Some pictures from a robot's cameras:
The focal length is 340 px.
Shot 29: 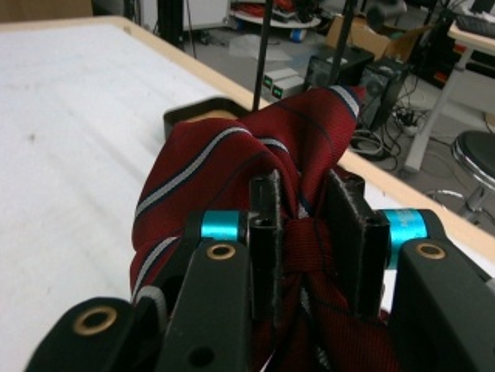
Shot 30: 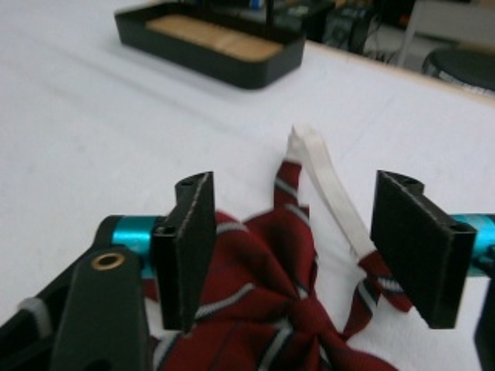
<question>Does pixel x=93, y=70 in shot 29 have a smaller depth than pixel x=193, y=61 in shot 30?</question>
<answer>No</answer>
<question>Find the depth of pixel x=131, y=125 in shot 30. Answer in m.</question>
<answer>0.259 metres</answer>
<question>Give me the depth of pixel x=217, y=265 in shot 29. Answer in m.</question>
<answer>0.064 metres</answer>
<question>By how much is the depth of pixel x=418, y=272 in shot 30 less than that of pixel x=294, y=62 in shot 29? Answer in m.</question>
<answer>2.344 metres</answer>
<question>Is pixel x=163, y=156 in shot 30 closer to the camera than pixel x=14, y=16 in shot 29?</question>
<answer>Yes</answer>
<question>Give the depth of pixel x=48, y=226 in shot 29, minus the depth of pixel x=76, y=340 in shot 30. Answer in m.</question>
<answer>0.234 metres</answer>
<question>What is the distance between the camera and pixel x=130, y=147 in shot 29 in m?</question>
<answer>0.375 metres</answer>
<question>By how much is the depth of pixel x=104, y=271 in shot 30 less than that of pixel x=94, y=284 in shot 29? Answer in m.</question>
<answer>0.186 metres</answer>
